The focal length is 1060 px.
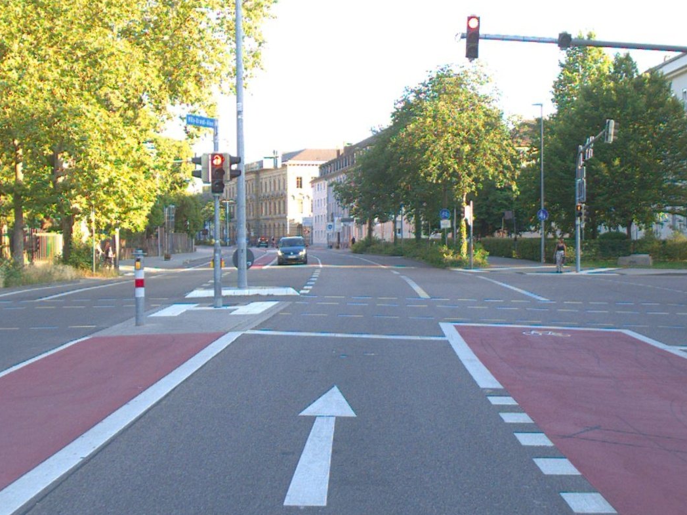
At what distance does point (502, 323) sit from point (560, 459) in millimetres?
12165

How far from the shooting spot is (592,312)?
2402 centimetres

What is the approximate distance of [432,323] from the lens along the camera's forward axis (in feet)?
63.4

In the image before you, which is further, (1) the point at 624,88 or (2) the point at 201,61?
(1) the point at 624,88

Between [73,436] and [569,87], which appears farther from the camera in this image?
[569,87]

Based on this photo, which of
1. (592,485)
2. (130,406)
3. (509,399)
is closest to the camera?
(592,485)

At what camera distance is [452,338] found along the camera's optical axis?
54.7 feet

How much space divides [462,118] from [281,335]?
3829 cm

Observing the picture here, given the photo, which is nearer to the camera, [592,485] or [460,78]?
[592,485]

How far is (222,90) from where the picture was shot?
54.9 metres

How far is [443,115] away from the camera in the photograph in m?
54.4

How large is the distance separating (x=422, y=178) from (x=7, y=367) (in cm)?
4656

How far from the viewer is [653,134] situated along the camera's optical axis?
57175mm

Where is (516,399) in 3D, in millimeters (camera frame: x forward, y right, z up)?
(10301, 1690, -1325)

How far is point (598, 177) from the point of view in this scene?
5803 centimetres

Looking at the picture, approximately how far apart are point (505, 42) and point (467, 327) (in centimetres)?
630

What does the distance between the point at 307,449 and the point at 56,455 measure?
1.76 metres

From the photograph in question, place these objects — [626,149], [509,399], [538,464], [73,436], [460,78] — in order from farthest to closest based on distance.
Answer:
[460,78] → [626,149] → [509,399] → [73,436] → [538,464]

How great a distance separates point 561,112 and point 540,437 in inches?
2399

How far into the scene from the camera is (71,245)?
50138 mm

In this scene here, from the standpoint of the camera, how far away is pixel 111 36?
42.4 m

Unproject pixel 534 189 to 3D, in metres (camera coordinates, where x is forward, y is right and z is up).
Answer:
(65.13, 11.80, 4.02)

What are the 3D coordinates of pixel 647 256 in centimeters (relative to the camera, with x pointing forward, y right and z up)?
(5321, 1537, 7)
